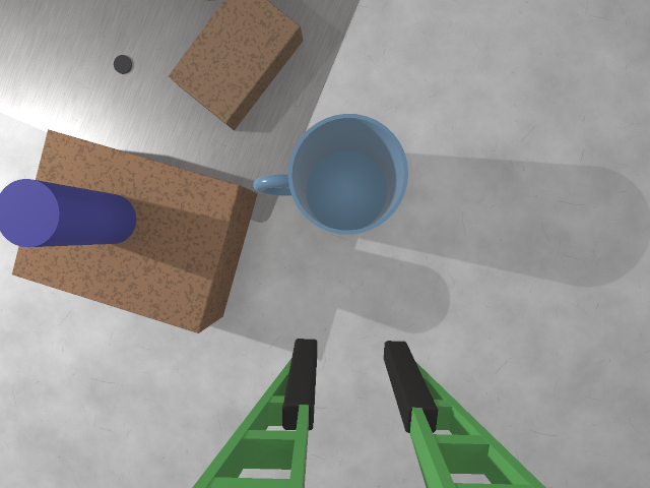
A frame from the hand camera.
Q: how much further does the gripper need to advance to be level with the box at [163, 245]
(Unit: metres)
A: 0.165
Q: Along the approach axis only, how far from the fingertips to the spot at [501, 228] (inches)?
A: 8.3
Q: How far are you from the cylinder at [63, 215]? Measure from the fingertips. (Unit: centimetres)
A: 20.9
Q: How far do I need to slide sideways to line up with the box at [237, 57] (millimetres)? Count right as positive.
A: -96
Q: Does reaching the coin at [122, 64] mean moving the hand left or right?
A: left
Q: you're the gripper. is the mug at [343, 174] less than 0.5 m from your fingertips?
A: yes
